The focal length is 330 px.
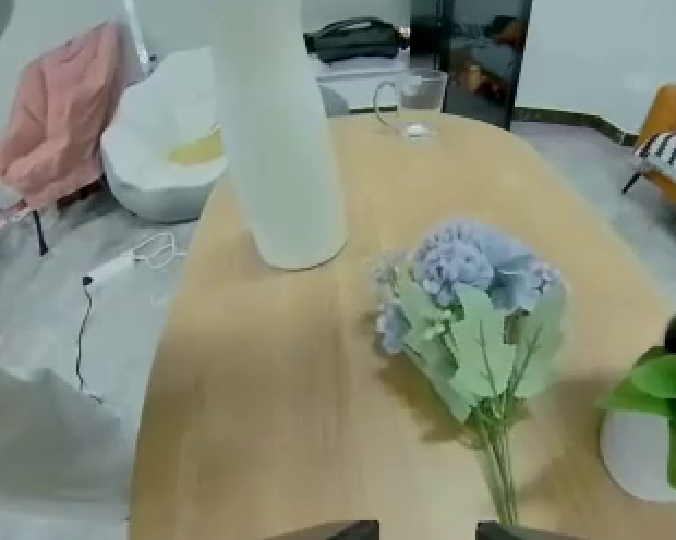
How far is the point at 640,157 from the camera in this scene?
1.034 m

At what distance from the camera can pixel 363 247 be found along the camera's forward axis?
346 millimetres

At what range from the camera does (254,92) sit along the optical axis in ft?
0.767

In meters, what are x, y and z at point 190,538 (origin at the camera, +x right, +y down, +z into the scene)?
(-0.106, 0.160, 0.165)

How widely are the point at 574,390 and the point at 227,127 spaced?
0.327 meters

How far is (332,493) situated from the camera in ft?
0.567

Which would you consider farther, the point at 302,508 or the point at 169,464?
the point at 169,464

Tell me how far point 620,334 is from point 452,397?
7.20 inches

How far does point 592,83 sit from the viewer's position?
1713mm

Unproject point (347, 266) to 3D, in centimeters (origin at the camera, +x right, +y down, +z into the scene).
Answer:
(0.9, -0.3, 32.6)

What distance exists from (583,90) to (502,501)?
254.7 centimetres

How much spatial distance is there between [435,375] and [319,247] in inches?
7.04

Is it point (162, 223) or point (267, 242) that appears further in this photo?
point (162, 223)

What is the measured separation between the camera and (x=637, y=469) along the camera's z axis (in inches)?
4.51

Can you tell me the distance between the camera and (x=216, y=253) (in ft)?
1.253

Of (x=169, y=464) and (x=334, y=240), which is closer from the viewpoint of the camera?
(x=169, y=464)

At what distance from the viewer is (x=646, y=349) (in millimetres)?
202

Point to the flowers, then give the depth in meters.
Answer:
[467,301], 0.170 meters
